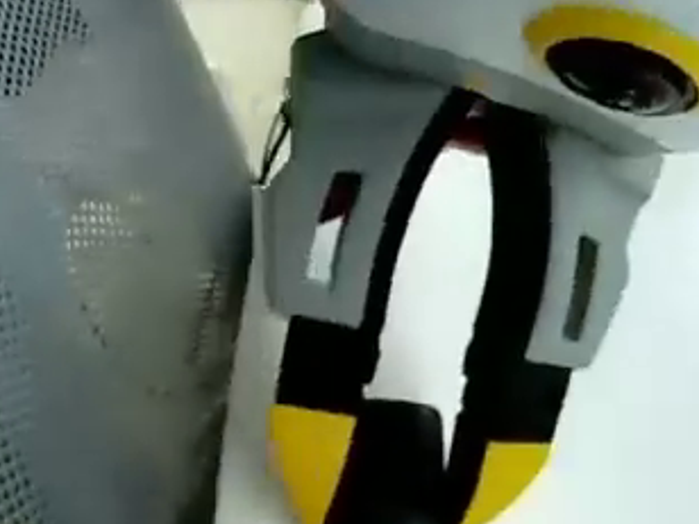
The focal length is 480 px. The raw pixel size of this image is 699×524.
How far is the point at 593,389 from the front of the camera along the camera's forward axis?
0.653 feet

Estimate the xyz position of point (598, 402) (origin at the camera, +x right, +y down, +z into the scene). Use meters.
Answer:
(0.116, 0.057, 0.194)

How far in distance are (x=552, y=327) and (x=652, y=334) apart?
0.606ft

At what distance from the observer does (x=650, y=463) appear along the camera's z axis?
17.5cm

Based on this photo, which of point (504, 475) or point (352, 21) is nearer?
point (352, 21)

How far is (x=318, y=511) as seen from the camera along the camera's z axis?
0.389 feet

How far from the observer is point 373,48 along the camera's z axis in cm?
8.3

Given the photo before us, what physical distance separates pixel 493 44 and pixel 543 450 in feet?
0.328

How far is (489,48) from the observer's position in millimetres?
73

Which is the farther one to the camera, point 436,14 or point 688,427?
point 688,427

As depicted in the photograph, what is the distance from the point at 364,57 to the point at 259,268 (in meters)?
0.134

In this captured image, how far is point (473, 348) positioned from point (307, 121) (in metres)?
0.076

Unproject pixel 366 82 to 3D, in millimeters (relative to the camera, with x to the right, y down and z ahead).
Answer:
(4, -38, 95)

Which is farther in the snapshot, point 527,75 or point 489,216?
point 489,216

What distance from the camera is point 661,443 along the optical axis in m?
0.186

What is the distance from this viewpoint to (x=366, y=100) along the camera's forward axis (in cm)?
9.7

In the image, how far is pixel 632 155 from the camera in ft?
0.326

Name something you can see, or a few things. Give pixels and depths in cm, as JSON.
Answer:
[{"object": "table", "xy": [688, 504], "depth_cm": 16.3}]
